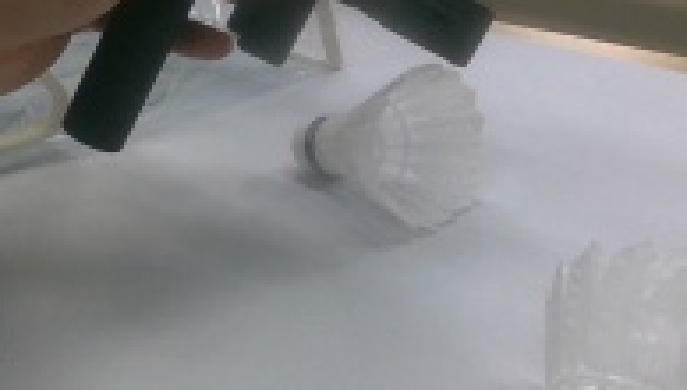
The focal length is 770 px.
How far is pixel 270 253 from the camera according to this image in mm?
284

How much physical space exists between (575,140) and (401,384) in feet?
0.65

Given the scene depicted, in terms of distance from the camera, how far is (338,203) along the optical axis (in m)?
0.32

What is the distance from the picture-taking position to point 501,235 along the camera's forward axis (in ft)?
0.97

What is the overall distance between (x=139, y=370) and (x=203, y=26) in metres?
0.13

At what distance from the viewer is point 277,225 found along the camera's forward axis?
0.991 ft

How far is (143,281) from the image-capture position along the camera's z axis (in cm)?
26.7

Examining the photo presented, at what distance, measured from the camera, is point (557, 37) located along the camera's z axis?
60.2cm

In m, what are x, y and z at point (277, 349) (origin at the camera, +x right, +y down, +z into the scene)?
(-0.020, 0.047, 0.235)

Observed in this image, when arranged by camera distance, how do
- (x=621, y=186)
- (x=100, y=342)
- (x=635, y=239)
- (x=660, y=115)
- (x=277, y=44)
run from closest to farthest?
(x=100, y=342)
(x=277, y=44)
(x=635, y=239)
(x=621, y=186)
(x=660, y=115)

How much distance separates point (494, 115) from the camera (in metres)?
0.40

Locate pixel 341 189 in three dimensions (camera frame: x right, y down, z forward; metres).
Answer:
(-0.001, -0.002, 0.328)

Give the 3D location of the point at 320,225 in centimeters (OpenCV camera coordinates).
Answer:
(-1.0, 1.2, 30.2)

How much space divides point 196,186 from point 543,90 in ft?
0.68

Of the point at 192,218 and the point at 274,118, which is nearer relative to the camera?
the point at 192,218

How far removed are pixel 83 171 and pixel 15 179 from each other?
0.03m

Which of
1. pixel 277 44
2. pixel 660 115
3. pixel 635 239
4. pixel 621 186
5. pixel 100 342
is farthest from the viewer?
pixel 660 115

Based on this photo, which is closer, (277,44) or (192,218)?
(277,44)

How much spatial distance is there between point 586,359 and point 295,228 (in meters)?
0.15

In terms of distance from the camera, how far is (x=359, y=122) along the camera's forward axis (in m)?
0.30

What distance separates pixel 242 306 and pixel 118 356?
43 mm

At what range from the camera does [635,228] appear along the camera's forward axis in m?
0.30

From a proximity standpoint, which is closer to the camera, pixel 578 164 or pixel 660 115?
pixel 578 164
